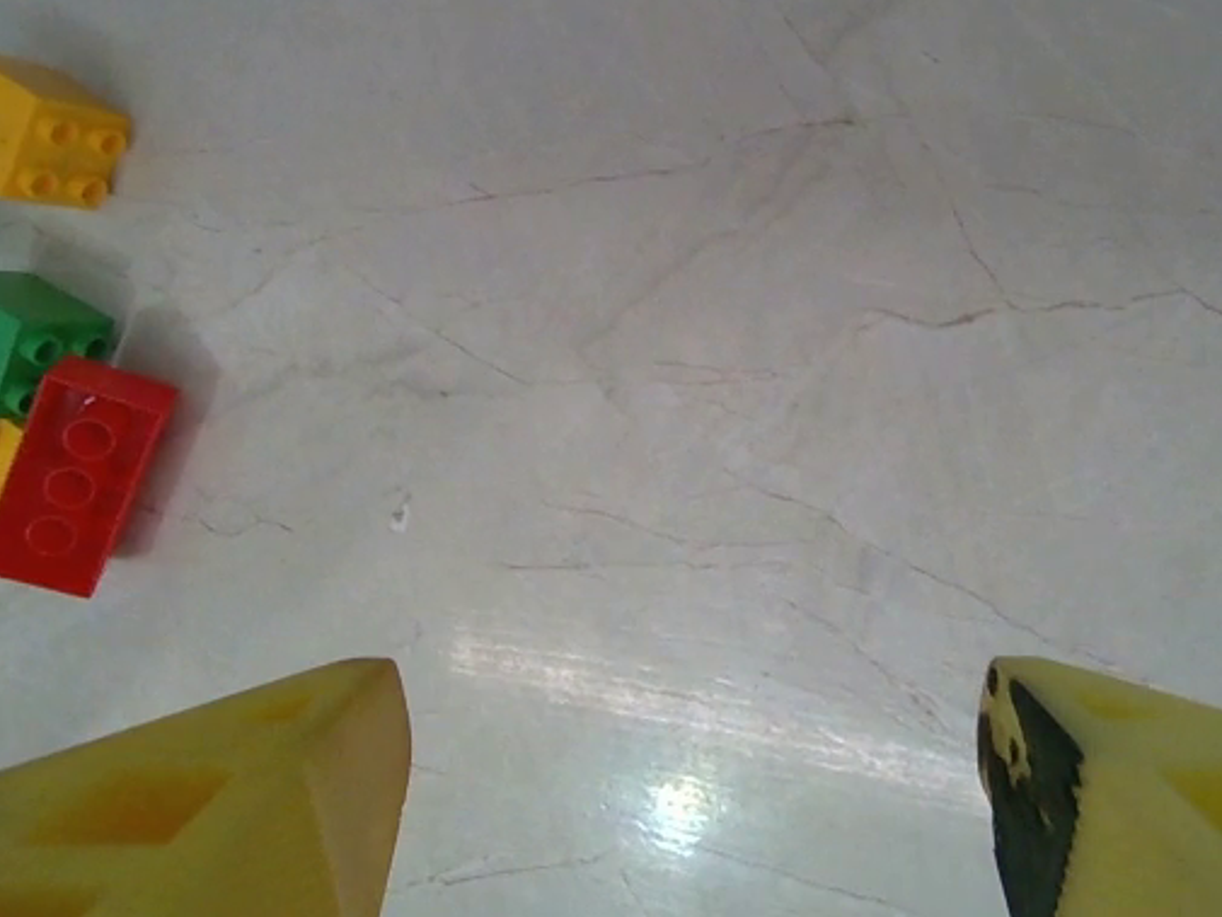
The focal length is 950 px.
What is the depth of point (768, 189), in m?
0.23
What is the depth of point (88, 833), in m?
0.07
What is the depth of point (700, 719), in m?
0.24
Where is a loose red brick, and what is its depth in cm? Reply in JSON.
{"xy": [76, 473], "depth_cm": 26.8}
